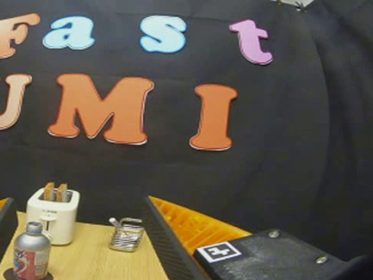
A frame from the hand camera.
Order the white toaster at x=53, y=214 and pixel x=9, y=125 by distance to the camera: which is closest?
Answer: the white toaster at x=53, y=214
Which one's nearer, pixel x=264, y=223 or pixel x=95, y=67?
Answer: pixel x=95, y=67
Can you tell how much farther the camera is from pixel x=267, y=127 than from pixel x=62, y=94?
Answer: 6.8in
